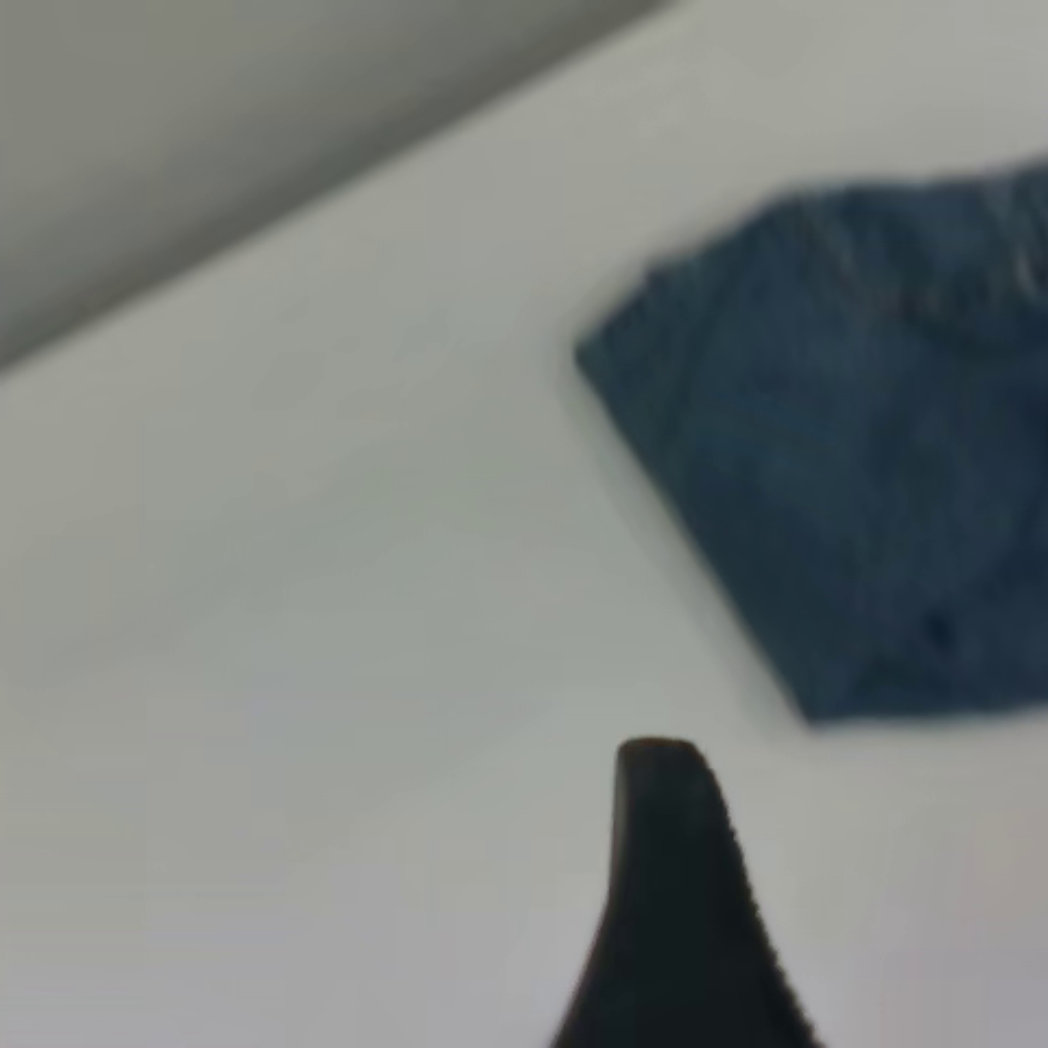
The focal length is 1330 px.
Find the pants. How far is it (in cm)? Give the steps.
Position in the image: (885, 505)
Opposite edges: (840, 189), (921, 716)
Size in the image = √((921 - 840)² + (716 - 189)²) = 533 px
Actual size ≈ 24.9 cm
Distance = focal length · actual size / size in the image = 1330 · 24.9 / 533 = 62.1 cm
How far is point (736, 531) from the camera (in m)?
0.59
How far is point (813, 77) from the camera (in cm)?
68.5
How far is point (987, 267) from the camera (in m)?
0.60
